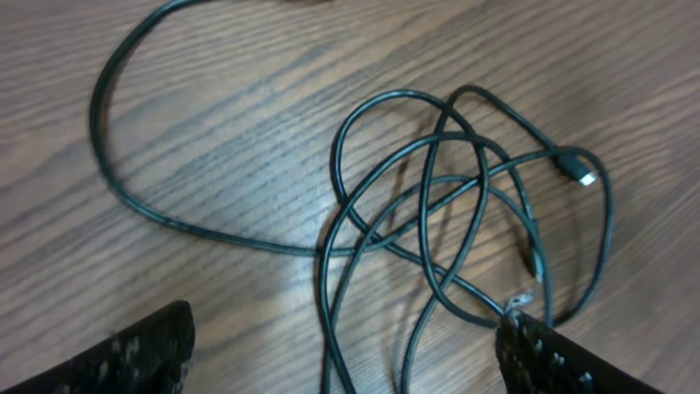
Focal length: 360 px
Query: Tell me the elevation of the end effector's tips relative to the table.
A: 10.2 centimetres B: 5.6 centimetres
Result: A: 10.2 centimetres
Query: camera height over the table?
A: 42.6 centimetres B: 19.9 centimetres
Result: B: 19.9 centimetres
